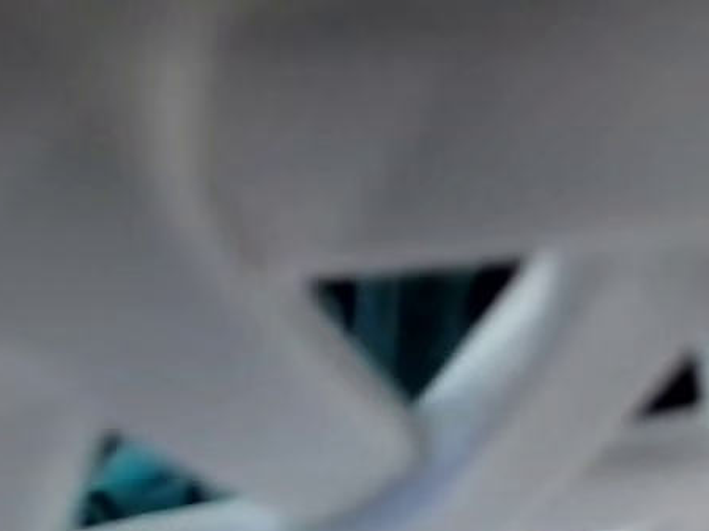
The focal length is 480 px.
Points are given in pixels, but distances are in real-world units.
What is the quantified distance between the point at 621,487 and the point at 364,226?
5.8cm

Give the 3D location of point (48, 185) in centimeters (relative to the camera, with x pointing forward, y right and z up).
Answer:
(3.9, -2.6, 0.7)

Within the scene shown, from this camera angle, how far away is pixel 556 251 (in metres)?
0.06

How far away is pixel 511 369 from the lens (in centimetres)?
6.2

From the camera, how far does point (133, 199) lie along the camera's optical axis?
0.04m

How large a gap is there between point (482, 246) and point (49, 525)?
0.06 meters

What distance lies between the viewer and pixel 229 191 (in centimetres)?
4.1

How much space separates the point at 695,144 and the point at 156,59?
0.05 m

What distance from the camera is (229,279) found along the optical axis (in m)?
0.06

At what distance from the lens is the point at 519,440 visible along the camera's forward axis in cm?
6.4

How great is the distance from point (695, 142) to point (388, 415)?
0.04 meters

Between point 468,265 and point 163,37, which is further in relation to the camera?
point 468,265

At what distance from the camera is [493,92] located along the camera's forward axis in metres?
0.05

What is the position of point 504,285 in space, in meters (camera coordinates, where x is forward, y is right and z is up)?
(0.080, 0.024, -0.004)

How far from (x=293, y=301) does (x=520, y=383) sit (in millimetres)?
33

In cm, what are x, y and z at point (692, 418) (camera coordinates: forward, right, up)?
(7.8, 5.3, -2.4)

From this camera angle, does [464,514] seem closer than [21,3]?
No

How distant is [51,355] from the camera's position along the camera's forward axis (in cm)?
4.4

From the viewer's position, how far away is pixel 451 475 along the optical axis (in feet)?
0.21

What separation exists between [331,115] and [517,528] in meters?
0.07
